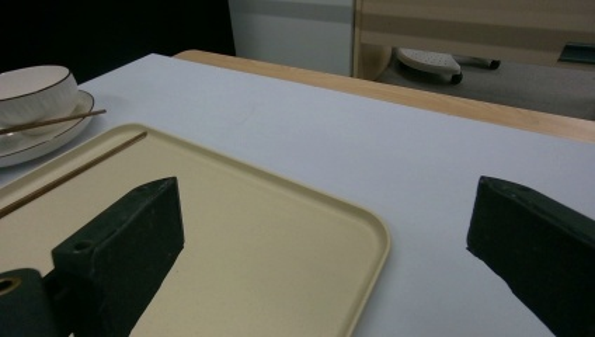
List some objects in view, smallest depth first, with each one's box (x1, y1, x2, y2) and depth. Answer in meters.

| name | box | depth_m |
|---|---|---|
| beige tray | [0, 125, 390, 337] | 0.249 |
| brown chopstick | [0, 131, 147, 219] | 0.316 |
| white bowl | [0, 65, 79, 126] | 0.366 |
| brown chopstick | [0, 110, 105, 135] | 0.374 |
| white saucer | [0, 90, 94, 167] | 0.386 |
| office chair | [397, 48, 501, 84] | 1.739 |

